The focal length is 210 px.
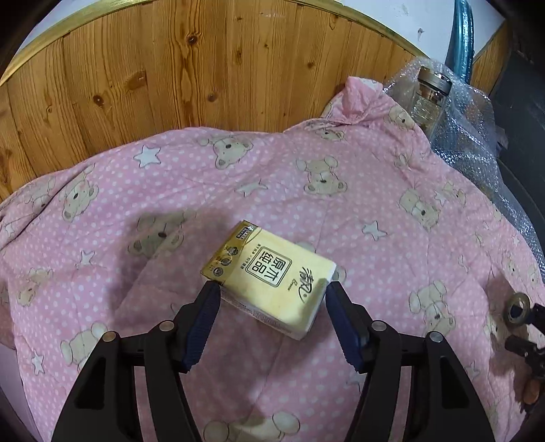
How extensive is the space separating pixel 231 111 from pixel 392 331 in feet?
0.913

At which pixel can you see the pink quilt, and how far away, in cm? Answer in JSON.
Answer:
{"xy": [307, 190], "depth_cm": 21.1}

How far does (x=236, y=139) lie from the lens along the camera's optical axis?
23.2 centimetres

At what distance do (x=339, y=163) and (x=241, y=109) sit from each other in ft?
0.482

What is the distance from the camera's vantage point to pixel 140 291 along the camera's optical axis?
0.127m

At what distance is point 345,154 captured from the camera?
259mm

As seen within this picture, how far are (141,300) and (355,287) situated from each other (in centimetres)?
16.1

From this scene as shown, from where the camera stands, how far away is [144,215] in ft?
0.542

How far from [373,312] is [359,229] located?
0.080 m

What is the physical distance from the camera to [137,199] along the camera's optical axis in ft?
0.554

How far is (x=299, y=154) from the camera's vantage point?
245 mm

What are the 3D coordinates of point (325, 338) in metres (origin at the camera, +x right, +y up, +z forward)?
(0.035, -0.072, 0.124)

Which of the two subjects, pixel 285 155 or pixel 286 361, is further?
pixel 285 155

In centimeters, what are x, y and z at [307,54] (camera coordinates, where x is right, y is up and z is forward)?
(4.9, 24.4, 21.0)

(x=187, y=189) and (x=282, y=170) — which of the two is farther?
(x=282, y=170)

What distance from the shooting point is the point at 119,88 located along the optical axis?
0.138 metres

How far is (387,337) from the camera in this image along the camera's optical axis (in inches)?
2.58

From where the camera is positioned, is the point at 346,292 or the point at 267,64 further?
the point at 267,64

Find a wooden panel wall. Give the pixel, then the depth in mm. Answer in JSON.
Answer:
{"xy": [170, 68], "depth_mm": 155}
